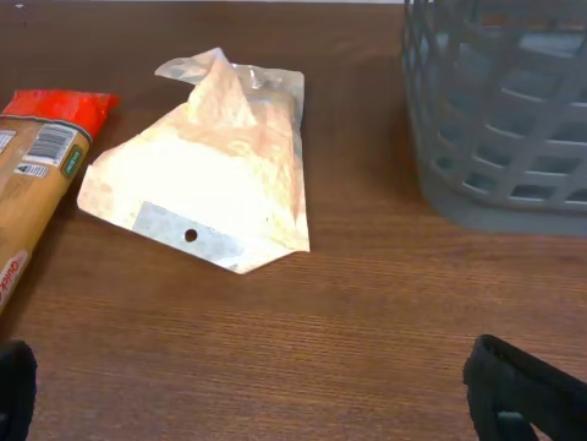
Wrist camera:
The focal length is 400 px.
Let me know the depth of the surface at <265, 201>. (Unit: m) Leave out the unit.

0.260

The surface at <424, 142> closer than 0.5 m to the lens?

yes

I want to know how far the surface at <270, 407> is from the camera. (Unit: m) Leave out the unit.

0.206

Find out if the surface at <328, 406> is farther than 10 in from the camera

no

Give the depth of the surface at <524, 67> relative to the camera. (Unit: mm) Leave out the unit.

181

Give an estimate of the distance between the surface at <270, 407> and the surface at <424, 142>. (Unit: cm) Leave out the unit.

19.0

